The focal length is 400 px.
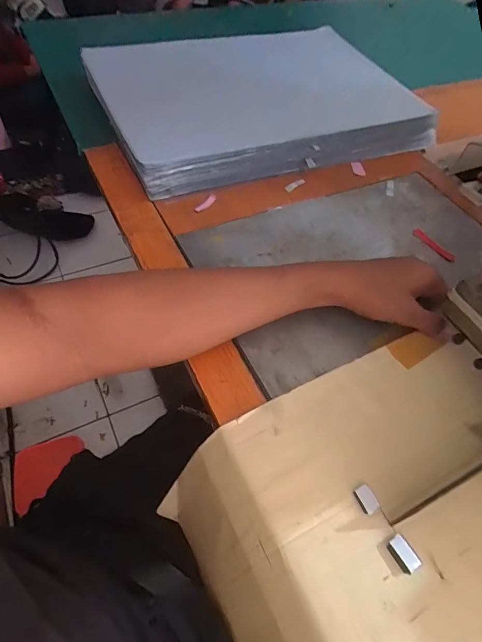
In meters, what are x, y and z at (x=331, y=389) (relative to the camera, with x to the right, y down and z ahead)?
(0.084, 0.064, 0.369)

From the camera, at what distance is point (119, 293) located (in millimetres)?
337

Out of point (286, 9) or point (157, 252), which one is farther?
point (286, 9)

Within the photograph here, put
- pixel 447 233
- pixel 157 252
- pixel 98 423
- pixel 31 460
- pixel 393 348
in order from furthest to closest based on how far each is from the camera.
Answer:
pixel 98 423 → pixel 31 460 → pixel 447 233 → pixel 157 252 → pixel 393 348

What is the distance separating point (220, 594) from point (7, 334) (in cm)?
28.5

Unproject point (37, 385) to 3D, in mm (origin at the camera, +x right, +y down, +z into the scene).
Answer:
(-158, 51, 309)

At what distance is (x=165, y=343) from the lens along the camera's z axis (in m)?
0.352

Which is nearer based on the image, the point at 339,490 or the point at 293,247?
the point at 339,490

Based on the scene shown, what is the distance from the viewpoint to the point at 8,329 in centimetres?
27.3

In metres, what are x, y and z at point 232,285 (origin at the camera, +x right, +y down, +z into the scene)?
(-0.008, -0.033, 0.367)

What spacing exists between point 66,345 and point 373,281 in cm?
28.0

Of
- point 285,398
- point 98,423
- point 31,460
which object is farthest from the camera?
point 98,423

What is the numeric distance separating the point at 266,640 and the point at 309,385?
20.6 centimetres

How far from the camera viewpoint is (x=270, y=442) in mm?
340

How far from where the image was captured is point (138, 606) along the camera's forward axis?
301 millimetres

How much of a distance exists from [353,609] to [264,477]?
0.345ft

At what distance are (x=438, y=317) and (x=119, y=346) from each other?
0.311 metres

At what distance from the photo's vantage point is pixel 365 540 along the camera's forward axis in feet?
0.988

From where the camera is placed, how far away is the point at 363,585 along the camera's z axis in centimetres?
28.4

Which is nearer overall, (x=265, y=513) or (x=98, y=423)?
(x=265, y=513)

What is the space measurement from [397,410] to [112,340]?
0.262 metres

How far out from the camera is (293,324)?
1.346 ft

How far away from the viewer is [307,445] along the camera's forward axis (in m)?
0.338
